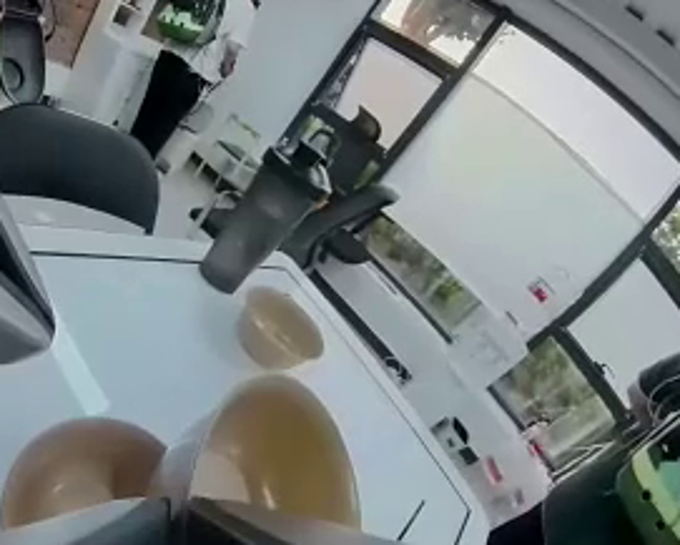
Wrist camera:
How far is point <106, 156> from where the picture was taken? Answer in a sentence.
The picture puts point <106, 156> at a depth of 0.70 m.
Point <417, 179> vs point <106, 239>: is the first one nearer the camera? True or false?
false
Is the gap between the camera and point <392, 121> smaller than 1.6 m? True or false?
false
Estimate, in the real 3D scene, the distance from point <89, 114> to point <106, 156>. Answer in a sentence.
As the crow flies, point <89, 114> to point <106, 156> is 2.24 m.
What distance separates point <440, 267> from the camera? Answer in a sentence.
The z-distance from the camera to point <440, 267> is 3.22 m.
